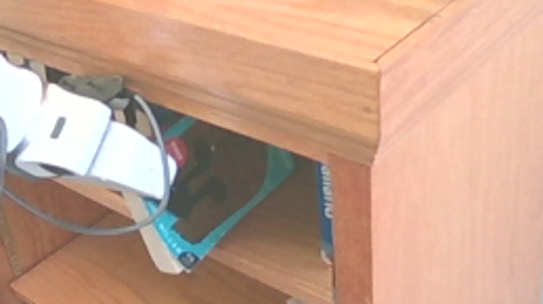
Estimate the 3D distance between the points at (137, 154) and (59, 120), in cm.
7.2
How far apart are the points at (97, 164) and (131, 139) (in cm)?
3.5
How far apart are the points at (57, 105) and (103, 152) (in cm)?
5.8
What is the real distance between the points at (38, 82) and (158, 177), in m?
0.131
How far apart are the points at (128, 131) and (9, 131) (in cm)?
9.9
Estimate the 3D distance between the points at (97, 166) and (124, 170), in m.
0.023
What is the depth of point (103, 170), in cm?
68.6
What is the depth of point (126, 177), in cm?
69.1
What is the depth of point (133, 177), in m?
0.693
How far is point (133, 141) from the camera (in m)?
0.694
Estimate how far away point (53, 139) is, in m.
0.693
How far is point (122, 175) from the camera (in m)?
0.689
